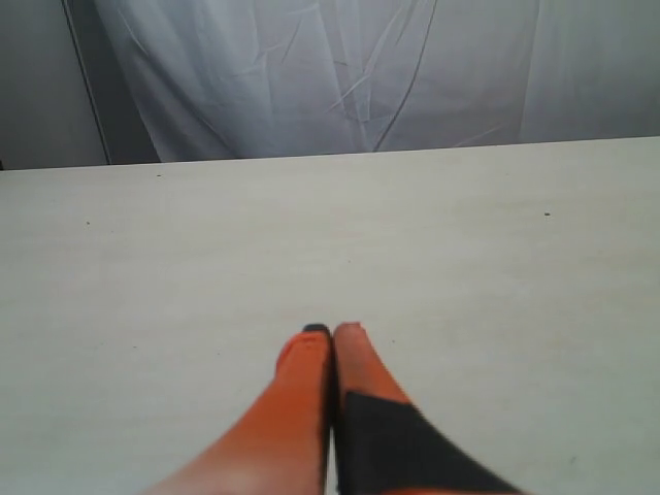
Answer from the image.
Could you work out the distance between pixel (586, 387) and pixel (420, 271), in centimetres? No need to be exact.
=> 16
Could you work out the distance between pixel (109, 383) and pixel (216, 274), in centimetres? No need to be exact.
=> 13
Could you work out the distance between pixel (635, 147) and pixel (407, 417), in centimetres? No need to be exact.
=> 74
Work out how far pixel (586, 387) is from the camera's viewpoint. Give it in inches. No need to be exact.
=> 13
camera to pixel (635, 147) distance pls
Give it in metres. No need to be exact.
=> 0.68
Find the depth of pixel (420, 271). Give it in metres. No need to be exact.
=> 0.46
